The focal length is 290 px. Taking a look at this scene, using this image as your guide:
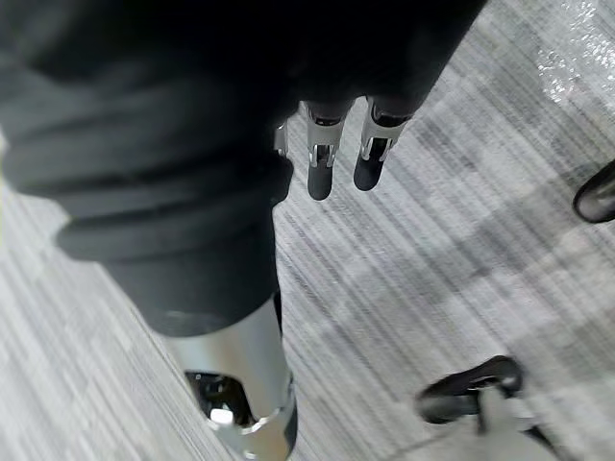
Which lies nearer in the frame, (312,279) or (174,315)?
(174,315)

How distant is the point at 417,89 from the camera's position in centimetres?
7.6

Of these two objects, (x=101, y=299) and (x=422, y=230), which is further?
(x=101, y=299)

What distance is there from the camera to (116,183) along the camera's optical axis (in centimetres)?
5.4

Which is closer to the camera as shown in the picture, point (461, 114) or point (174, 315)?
point (174, 315)

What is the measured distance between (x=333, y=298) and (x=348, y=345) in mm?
98

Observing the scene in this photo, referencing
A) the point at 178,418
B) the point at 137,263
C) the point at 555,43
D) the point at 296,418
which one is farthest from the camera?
the point at 178,418

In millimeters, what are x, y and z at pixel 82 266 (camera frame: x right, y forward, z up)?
(-637, 849, -72)

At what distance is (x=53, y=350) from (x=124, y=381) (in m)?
0.34

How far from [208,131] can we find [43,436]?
1.55 metres

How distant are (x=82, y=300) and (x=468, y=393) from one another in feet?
3.34

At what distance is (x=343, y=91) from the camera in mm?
65

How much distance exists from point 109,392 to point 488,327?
1.01 metres

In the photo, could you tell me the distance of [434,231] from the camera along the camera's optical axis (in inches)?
20.68

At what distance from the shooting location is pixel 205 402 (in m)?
0.09

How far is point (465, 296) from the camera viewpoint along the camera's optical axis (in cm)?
51.9

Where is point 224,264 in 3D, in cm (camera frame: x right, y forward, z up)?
(-1.8, 7.0, -0.5)

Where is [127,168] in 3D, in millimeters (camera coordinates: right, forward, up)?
(-31, 52, 13)

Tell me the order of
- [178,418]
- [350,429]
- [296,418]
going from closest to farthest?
[296,418]
[350,429]
[178,418]

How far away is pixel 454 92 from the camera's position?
1.676 feet

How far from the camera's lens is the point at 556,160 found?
1.565 feet

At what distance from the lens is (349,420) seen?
0.59 metres

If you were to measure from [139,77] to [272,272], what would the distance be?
0.184 ft
